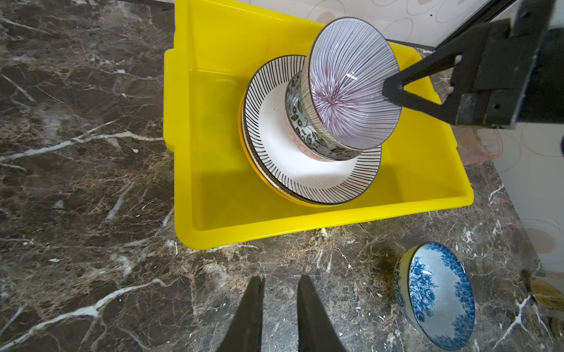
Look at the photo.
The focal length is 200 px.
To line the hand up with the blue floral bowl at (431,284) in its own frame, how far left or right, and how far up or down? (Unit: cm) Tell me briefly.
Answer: Go 23.7 cm to the right and 19.0 cm down.
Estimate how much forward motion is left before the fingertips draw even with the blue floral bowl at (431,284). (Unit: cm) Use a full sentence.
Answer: In the gripper's forward direction, the gap from the tips to the blue floral bowl at (431,284) measures 13.9 cm.
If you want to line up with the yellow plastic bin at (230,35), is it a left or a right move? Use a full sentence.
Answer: Compared with the jaws, the yellow plastic bin at (230,35) is off to the left.
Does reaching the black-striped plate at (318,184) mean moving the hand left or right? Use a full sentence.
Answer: The black-striped plate at (318,184) is positioned to the gripper's right.
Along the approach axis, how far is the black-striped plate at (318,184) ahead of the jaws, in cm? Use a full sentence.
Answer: Projected onto the approach axis, the distance from the fingertips to the black-striped plate at (318,184) comes to 17.0 cm.
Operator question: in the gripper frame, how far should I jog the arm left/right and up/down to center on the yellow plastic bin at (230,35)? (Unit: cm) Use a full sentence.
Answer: Move the gripper 5.9 cm to the left and 12.2 cm up.
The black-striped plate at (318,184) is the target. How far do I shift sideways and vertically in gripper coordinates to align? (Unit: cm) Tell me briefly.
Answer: Move 5.3 cm to the right and 4.1 cm down.
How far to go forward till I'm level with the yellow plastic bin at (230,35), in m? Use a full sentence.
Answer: The forward distance from the fingertips along the gripper's pointing direction to the yellow plastic bin at (230,35) is 0.234 m.
